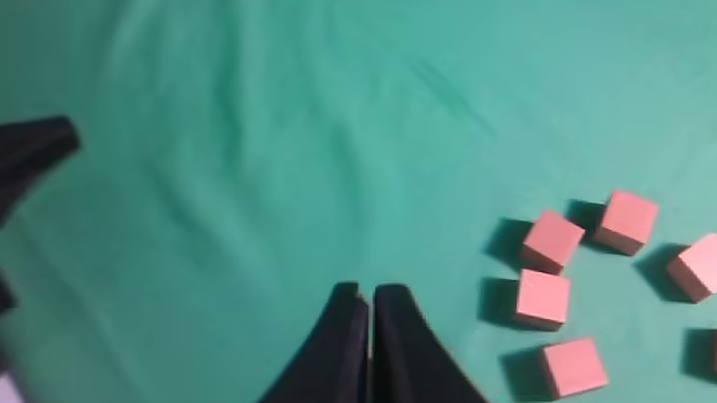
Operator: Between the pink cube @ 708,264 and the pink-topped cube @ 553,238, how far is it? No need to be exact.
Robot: 0.10 m
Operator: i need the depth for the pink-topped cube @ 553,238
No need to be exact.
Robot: 0.45 m
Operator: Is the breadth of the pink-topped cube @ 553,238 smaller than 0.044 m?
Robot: yes
